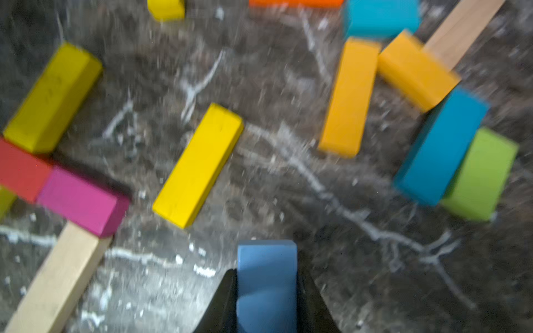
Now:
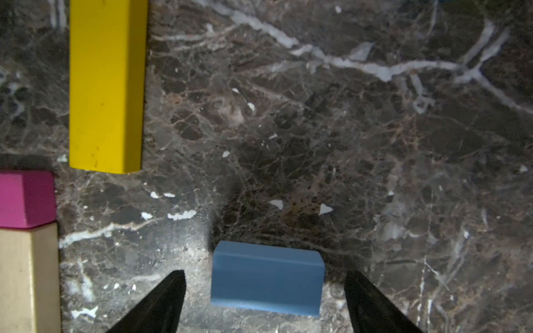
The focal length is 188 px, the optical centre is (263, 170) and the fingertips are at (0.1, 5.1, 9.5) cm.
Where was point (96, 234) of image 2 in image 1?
[136, 257]
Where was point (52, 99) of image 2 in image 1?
[157, 154]
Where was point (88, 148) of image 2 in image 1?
[170, 200]
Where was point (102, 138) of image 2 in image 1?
[183, 197]
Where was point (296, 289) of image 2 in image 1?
out of view
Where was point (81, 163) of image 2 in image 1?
[160, 208]
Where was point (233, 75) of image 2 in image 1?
[277, 192]
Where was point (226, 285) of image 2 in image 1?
out of view
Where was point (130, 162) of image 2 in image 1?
[191, 219]
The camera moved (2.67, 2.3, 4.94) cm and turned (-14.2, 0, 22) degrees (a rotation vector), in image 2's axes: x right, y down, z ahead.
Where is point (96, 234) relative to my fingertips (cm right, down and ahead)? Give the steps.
Same point in image 1: (136, 257)
Lens distortion: small
Without the rotation = (136, 257) rotated by (14.2, 0, -22) degrees = (178, 242)
Disparity in x = 178 − 96 = 82 px
Pixels from centre = 178 − 263 = -85 px
Depth = (focal length × move right − pixels from centre × move ahead) ÷ disparity = (188 × 2.67 − (-85) × 4.94) ÷ 82 = (501.96 − (-419.9)) ÷ 82 = 921.86 ÷ 82 = 11.2 cm
Right of the camera ≈ -10.0 cm
Down from the camera ≈ 3.6 cm
Offset = (right, down, depth) − fingertips = (-10.0, 3.6, 11.2) − (0.1, 5.1, 9.5) = (-10.1, -1.5, 1.7) cm
Would the fingertips close on that exact spot? no
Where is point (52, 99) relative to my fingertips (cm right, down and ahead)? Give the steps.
Same point in image 1: (157, 154)
Lens distortion: small
Without the rotation = (157, 154) rotated by (14.2, 0, -22) degrees = (147, 149)
Disparity in x = 147 − 52 = 95 px
Pixels from centre = 147 − 263 = -116 px
Depth = (focal length × move right − pixels from centre × move ahead) ÷ disparity = (188 × 2.67 − (-116) × 4.94) ÷ 95 = (501.96 − (-573.04)) ÷ 95 = 1075 ÷ 95 = 11.3 cm
Right of the camera ≈ -12.8 cm
Down from the camera ≈ -4.1 cm
Offset = (right, down, depth) − fingertips = (-12.8, -4.1, 11.3) − (0.1, 5.1, 9.5) = (-12.9, -9.2, 1.8) cm
Would the fingertips close on that exact spot? no
